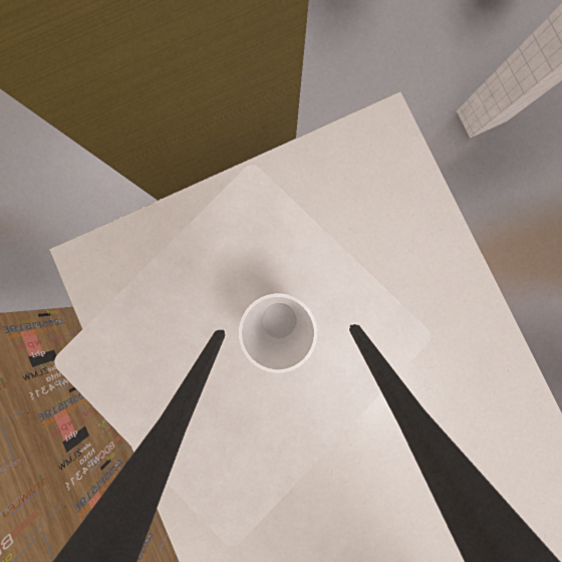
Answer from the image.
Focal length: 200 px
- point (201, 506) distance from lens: 10 inches
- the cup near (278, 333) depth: 10 inches
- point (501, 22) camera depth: 42 inches
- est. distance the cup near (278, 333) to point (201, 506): 9 inches
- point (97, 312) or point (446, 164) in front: point (97, 312)
